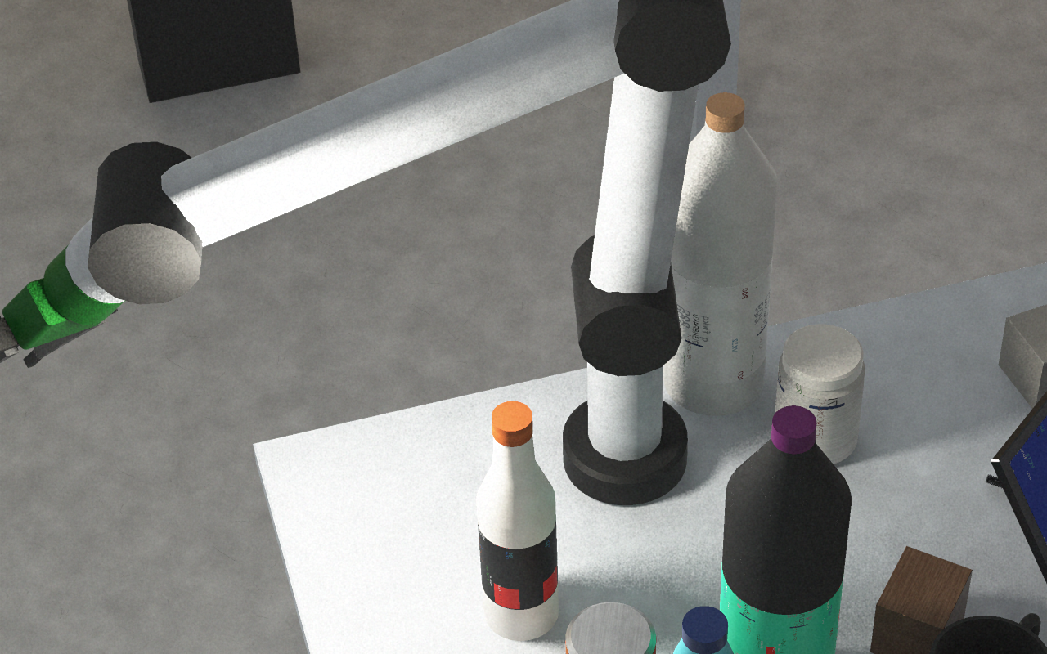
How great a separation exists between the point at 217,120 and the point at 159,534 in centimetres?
82.2

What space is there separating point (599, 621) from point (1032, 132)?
6.626 feet

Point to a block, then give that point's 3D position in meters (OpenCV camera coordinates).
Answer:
(918, 603), at (0.302, 0.211, 1.779)

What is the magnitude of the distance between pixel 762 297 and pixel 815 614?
0.347 meters

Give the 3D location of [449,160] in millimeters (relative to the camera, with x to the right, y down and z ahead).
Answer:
(-112, -251, 3512)

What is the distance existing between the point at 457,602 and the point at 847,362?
1.215ft

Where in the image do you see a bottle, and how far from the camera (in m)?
(785, 544), 1.603 m

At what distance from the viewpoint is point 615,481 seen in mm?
1912

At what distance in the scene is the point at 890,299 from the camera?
82.49 inches

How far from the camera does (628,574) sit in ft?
6.183

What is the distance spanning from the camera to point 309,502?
194.8 centimetres

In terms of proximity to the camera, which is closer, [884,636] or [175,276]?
[175,276]

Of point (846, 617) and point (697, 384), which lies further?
point (697, 384)

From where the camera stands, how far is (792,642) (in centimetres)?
168.2

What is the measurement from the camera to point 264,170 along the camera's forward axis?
5.352 ft

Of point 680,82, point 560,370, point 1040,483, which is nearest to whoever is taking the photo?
point 680,82

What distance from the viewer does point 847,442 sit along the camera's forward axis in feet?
6.374

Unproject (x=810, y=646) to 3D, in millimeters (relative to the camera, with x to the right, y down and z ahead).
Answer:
(208, 232, 1692)

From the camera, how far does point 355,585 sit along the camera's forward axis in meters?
1.885
